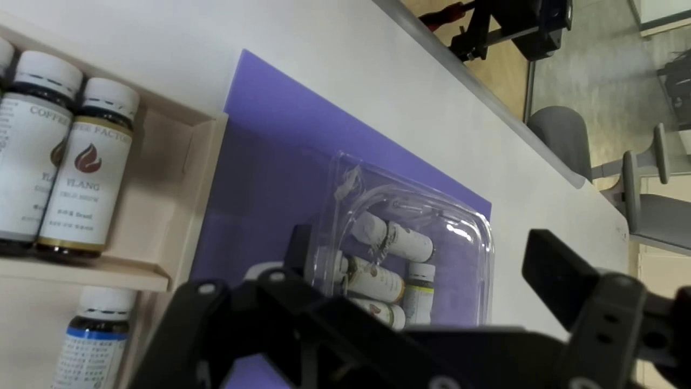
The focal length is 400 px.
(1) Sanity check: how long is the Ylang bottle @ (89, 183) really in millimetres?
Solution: 77
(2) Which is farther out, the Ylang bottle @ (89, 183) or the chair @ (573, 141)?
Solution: chair
